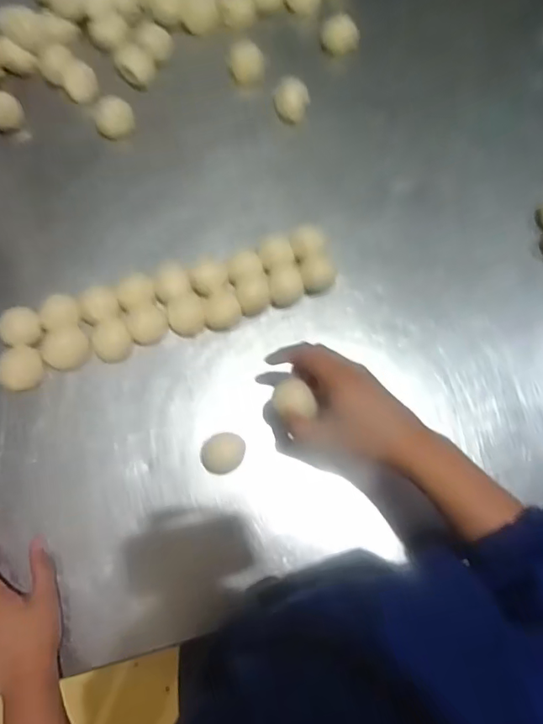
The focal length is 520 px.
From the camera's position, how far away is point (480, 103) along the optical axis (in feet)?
2.114

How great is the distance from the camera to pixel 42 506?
0.512 meters

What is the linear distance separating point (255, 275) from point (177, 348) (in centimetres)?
11.5

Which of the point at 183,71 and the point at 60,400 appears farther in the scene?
the point at 183,71

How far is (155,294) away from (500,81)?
1.666ft

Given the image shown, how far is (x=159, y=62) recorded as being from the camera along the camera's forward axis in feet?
1.997

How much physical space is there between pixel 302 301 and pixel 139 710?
411 mm

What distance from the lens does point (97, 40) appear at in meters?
0.604

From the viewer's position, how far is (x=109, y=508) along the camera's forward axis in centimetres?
51.4

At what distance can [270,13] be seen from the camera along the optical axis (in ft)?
2.075

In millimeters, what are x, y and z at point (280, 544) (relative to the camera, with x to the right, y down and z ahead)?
(9, 182, 514)

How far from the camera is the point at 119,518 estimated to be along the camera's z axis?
0.512 metres

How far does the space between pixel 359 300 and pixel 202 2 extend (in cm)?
40.7

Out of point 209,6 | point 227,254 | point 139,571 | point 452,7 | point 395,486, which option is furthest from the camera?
point 452,7

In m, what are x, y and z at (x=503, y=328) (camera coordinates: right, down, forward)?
(0.259, -0.037, 0.575)

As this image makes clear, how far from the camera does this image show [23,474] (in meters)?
0.518

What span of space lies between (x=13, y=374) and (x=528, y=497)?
54.0 centimetres

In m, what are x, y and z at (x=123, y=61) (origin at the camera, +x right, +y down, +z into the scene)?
(-0.172, -0.350, 0.600)

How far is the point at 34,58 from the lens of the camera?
593mm

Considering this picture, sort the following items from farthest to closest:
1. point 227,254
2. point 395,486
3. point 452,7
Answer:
point 452,7, point 227,254, point 395,486

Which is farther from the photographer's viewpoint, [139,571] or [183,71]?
[183,71]

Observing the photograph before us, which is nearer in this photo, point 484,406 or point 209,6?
point 484,406

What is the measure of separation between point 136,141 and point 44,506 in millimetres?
412
